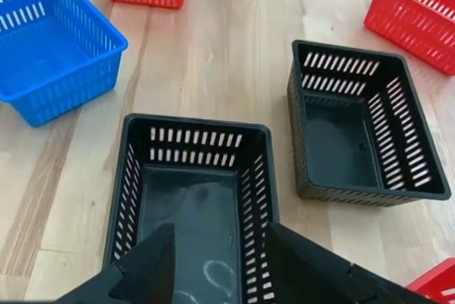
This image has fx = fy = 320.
If this photo were flipped top-to-bottom, on which side of centre would the red basket located at (448, 31) be: right or left?
right
If air were blown at the blue basket located at (43, 46) from the photo's middle outward, which way would the blue basket located at (43, 46) be pushed, right or left?
left
